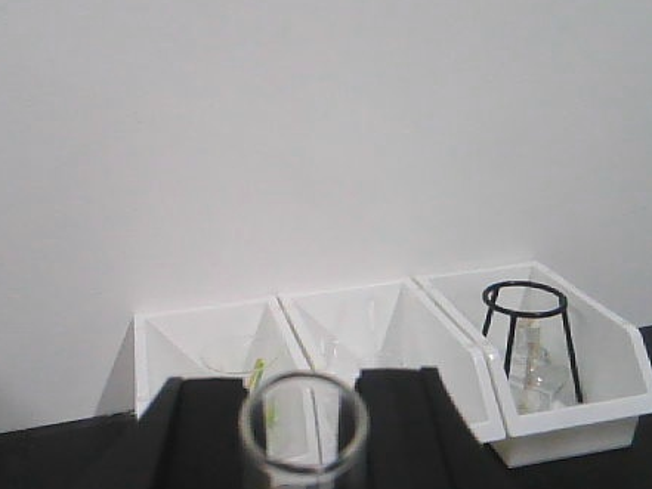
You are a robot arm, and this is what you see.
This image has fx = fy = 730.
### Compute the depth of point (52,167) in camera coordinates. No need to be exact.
70 cm

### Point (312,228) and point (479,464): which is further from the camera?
point (312,228)

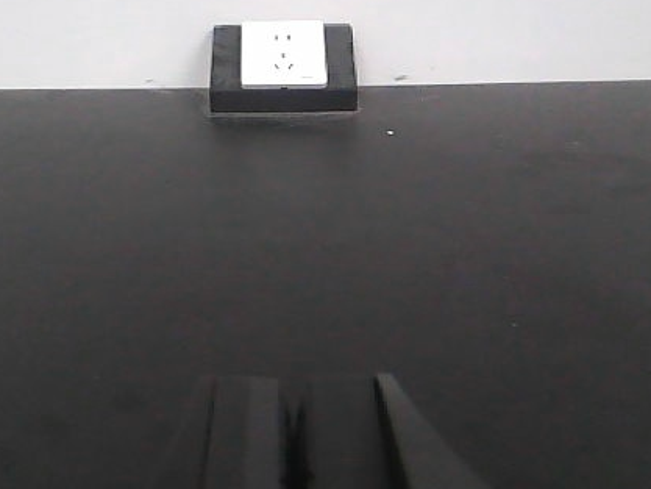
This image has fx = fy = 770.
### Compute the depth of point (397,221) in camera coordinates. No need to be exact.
55 cm

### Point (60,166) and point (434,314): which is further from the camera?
point (60,166)

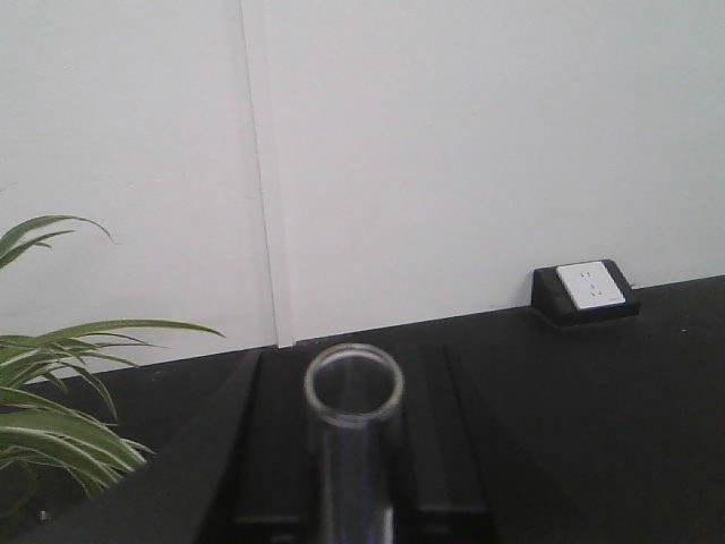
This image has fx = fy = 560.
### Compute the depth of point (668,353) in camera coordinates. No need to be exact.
82 cm

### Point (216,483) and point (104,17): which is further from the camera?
point (104,17)

